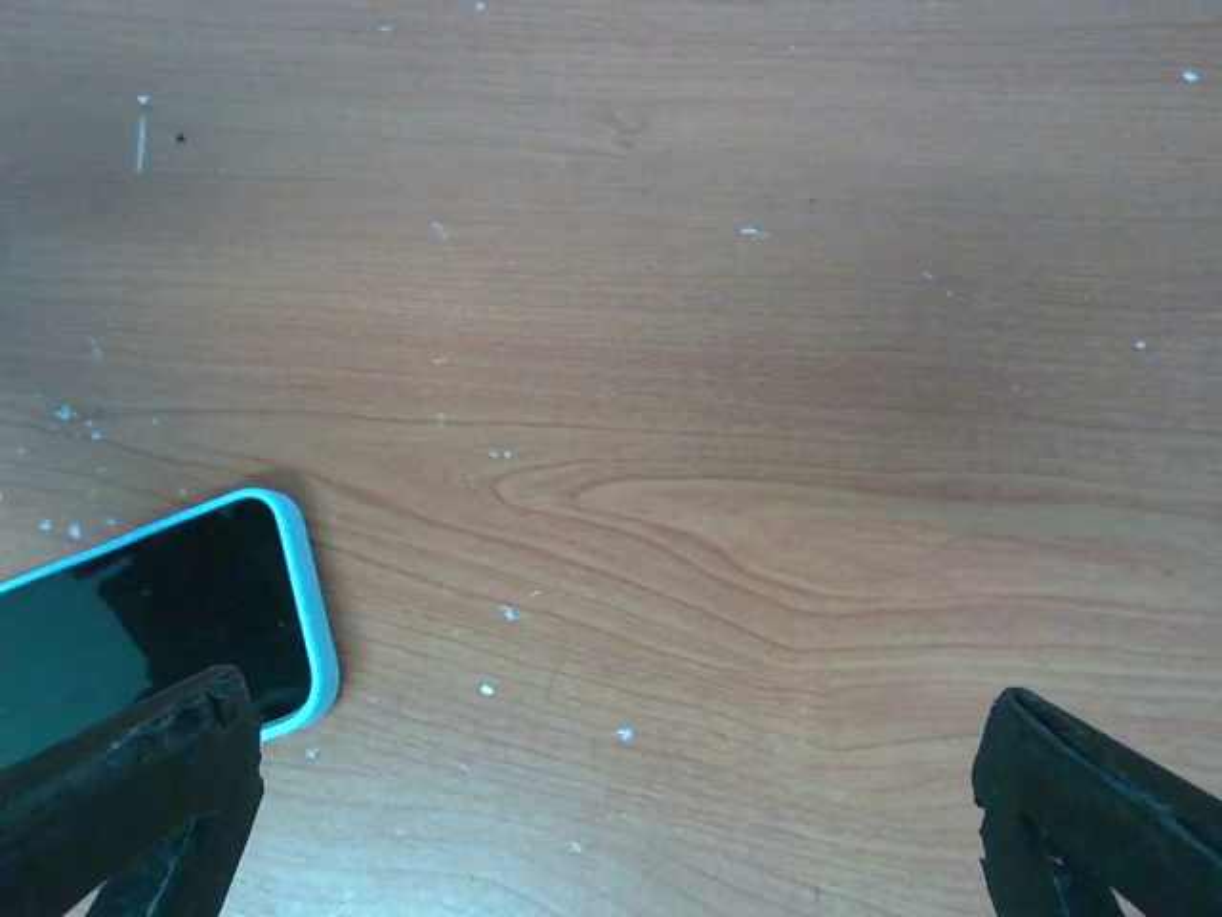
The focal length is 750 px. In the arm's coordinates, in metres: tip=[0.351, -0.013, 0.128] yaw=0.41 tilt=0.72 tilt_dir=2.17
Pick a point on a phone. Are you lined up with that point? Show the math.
Phone: at (214, 583)
Where the gripper would land if lowered vertically: (693, 660)
Offset right in the image ~ -0.146 m
Offset up in the image ~ 0.022 m
Image right, in the arm's axes = (cos(yaw), sin(yaw)) = (cos(0.41), sin(0.41)) = (0.917, 0.399)
Image up, in the arm's axes = (-sin(yaw), cos(yaw)) = (-0.399, 0.917)
Move = offset right * image right + offset up * image up = -0.146 * (0.917, 0.399) + 0.022 * (-0.399, 0.917) = (-0.143, -0.038) m
Goal = tip + move = (0.351, -0.013) + (-0.143, -0.038) = (0.208, -0.051) m
Distance to move = sqrt((-0.143)**2 + (-0.038)**2) = 0.148 m
Lined up (within 0.02 m)? 0.148 >= 0.02, so no
